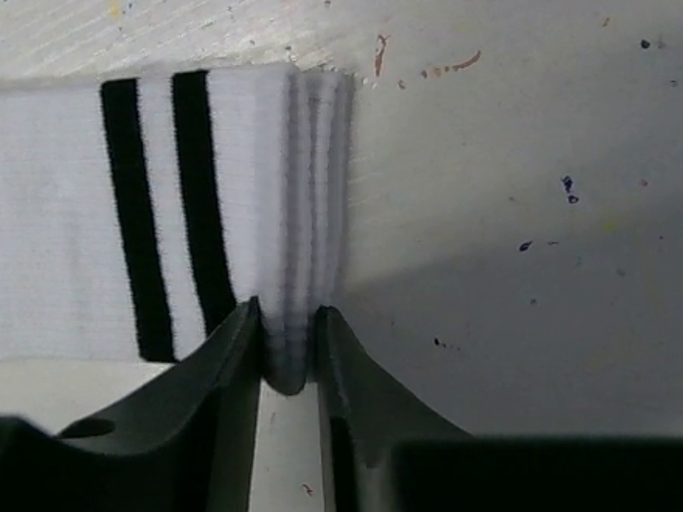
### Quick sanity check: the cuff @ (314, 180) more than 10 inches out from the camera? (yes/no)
no

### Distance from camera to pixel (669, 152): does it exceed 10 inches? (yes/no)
no

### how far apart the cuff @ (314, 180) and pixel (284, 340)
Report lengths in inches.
1.5 inches

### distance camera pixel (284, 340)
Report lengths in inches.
5.8 inches

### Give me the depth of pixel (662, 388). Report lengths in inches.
5.7 inches

